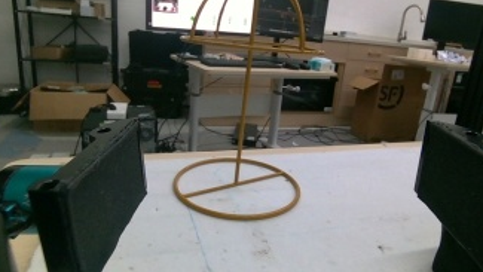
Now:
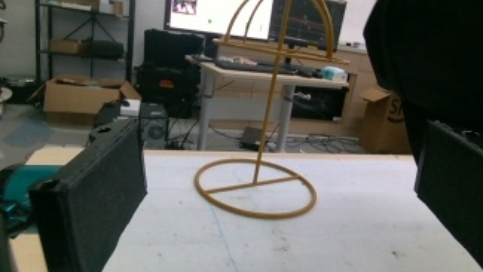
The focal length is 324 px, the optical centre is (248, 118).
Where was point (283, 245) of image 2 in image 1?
[263, 248]
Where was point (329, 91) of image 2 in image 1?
[319, 82]
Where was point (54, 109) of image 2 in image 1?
[40, 117]
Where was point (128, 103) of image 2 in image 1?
[114, 106]
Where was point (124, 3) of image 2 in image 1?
[105, 5]
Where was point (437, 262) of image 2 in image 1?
[425, 253]
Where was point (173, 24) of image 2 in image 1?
[155, 23]
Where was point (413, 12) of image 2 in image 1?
moved
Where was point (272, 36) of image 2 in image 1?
[257, 30]
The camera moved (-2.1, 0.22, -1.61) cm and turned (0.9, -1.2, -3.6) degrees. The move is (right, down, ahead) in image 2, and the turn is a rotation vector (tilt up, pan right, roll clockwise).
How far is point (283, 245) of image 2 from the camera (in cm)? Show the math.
In image 1: (263, 248)
Lens distortion: small
With the camera's turn undone = (263, 248) rotated by (-0.9, 1.2, 3.6) degrees = (262, 255)
Disparity in x = 262 − 283 = -21 px
Pixels from centre = 262 − 248 = 14 px
Depth = (focal length × move right − pixels from centre × move ahead) ÷ disparity = (324 × (-2.1) − 14 × (-1.61)) ÷ (-21) = (-680.4 − (-22.54)) ÷ (-21) = -657.86 ÷ (-21) = 31.3 cm
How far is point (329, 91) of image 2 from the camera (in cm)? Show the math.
In image 1: (319, 82)
Lens distortion: small
With the camera's turn undone = (319, 82) rotated by (-0.9, 1.2, 3.6) degrees = (328, 92)
Disparity in x = 328 − 329 = -1 px, too small to triangulate
Depth ≈ 301.1 cm
